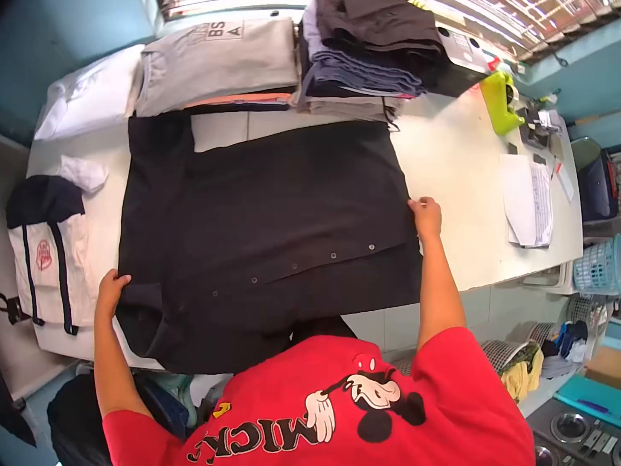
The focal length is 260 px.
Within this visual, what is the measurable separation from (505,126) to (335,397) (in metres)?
0.83

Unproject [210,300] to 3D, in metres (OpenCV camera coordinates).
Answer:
(-0.203, 0.134, 0.485)

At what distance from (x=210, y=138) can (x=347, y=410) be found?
543 mm

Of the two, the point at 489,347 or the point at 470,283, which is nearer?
the point at 470,283

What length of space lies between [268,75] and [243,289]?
416mm

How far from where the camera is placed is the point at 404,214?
0.57m

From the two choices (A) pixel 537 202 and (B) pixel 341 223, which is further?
(A) pixel 537 202

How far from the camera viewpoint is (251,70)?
405 mm

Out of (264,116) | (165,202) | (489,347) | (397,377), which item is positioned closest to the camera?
(397,377)

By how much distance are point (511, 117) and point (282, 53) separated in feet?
2.25

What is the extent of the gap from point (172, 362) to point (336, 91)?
64.7 centimetres

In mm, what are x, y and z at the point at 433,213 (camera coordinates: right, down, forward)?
(258, -43, 504)

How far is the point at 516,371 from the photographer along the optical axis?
97.4 centimetres

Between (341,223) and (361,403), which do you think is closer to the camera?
(361,403)

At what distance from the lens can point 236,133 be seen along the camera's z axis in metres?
0.52

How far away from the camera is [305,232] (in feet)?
1.77

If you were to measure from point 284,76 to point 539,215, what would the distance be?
885 millimetres

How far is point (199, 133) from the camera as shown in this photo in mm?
506

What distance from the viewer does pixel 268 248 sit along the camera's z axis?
0.53m

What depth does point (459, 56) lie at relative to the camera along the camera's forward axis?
0.44 m

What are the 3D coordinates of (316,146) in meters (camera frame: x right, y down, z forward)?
(0.012, -0.187, 0.546)

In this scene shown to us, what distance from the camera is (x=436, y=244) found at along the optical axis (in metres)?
0.44

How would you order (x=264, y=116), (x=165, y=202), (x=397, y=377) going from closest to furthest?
(x=397, y=377) → (x=165, y=202) → (x=264, y=116)
